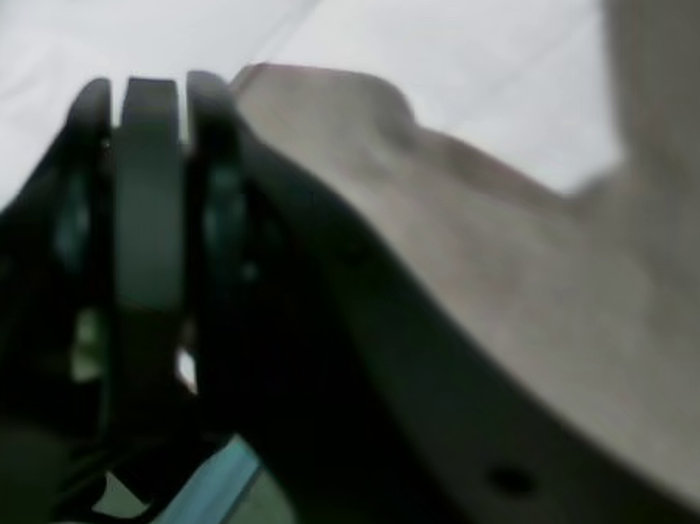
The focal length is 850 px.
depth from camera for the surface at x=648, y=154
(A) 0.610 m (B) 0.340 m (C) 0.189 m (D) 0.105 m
C
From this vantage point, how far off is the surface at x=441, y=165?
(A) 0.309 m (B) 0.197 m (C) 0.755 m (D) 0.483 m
B
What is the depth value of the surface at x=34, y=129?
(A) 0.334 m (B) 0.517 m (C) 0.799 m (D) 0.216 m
D
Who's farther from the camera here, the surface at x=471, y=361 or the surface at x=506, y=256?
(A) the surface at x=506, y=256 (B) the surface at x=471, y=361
A
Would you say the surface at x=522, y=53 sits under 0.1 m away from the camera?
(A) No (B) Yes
A
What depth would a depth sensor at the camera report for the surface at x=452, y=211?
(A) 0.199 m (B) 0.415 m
A
